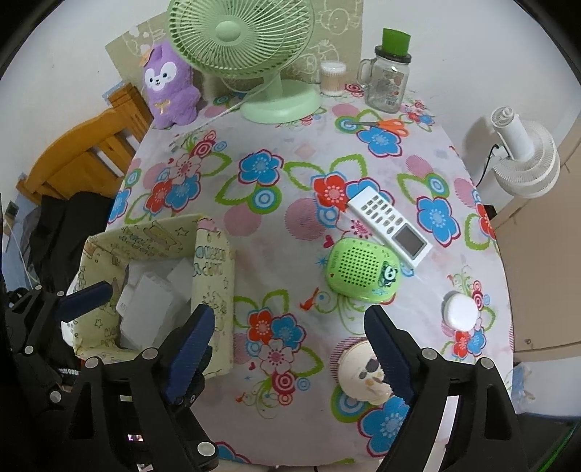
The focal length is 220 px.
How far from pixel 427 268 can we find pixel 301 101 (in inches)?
14.85

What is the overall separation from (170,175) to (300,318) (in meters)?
0.338

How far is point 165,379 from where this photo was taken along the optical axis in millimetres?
63

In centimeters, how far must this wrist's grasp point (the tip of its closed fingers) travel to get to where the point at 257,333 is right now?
13.9

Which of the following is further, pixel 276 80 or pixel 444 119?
pixel 444 119

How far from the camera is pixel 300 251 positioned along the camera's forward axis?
280 millimetres

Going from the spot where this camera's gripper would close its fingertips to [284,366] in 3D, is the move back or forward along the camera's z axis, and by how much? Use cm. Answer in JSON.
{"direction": "forward", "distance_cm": 10.1}

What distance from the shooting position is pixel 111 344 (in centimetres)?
21.6

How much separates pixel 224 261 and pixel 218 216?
4.00 inches

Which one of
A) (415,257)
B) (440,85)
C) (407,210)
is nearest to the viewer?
(415,257)

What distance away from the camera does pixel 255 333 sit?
0.814 ft

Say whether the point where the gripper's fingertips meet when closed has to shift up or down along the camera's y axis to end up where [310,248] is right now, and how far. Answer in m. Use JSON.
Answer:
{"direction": "up", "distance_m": 0.037}

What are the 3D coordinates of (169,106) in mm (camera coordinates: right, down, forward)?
(-262, -311, 365)

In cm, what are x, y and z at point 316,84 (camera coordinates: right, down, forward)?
(6.6, -39.5, 43.1)

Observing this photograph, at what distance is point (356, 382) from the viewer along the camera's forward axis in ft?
0.682

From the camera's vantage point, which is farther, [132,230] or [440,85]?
[440,85]

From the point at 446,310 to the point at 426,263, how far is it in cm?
6.9

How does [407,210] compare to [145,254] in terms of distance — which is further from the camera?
[407,210]

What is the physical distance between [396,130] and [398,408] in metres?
0.458

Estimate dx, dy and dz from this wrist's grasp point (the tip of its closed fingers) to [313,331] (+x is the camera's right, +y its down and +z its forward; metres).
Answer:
(0.027, 0.058, 0.113)

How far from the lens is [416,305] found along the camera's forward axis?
0.783 ft

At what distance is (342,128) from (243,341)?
0.383 metres

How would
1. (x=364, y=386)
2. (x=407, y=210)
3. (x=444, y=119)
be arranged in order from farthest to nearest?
(x=444, y=119)
(x=407, y=210)
(x=364, y=386)

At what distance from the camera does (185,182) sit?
34.8 cm

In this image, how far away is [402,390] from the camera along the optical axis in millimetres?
64

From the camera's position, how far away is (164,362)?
0.068m

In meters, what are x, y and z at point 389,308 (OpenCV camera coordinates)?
(0.120, 0.071, 0.242)
